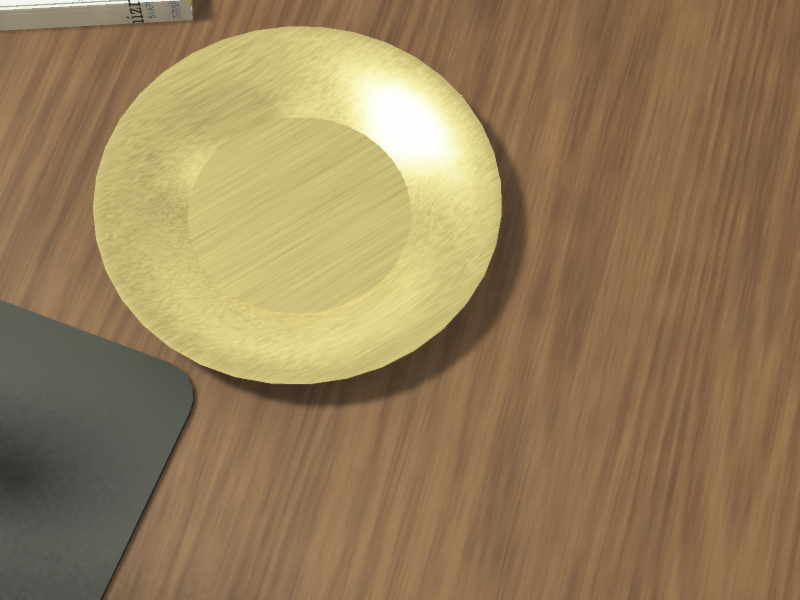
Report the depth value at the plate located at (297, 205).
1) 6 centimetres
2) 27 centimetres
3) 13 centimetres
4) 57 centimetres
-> 4) 57 centimetres
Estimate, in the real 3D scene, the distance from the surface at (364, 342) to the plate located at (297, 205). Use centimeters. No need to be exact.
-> 6 centimetres
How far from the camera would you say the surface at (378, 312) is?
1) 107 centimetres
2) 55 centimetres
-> 2) 55 centimetres
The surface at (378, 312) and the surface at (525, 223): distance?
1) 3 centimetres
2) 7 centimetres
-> 2) 7 centimetres
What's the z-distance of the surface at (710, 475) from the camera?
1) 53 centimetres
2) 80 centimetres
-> 1) 53 centimetres
